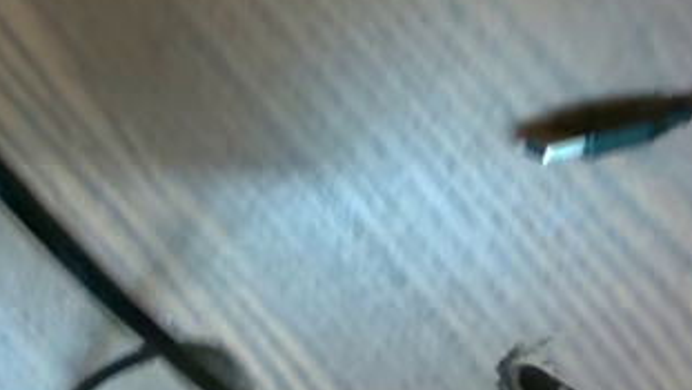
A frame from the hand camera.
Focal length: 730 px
how far away is pixel (27, 39) from pixel (134, 79)
Answer in metres.
=> Straight line: 0.033 meters.
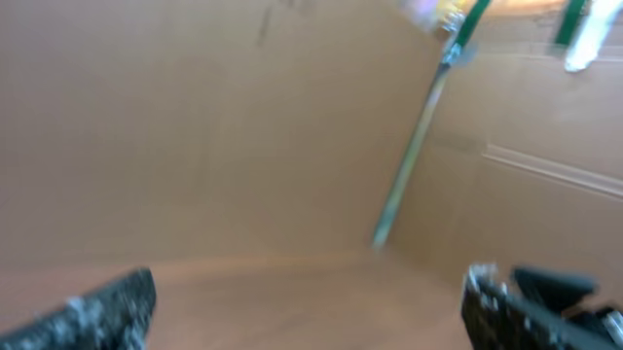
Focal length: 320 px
how far away is pixel (524, 124) from pixel (136, 37)
Answer in metres.
=> Straight line: 0.973 meters.
